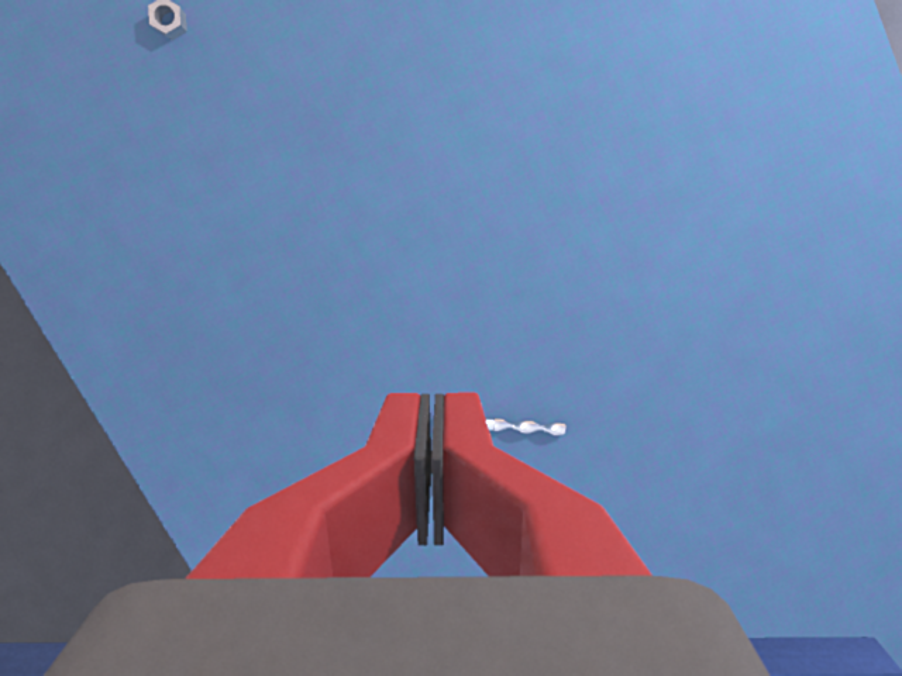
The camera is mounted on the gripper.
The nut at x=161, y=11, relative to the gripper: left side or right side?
Left.

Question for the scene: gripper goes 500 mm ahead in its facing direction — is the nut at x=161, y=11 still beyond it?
Nope.

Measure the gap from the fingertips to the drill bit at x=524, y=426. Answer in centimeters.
Approx. 20.3 cm.

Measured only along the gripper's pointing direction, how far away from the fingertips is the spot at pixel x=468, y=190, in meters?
Approx. 0.210 m.

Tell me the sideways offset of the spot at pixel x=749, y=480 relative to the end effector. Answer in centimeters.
Right: 20.1 cm.

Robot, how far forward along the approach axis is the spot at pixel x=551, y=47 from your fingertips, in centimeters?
Approx. 23.6 cm.

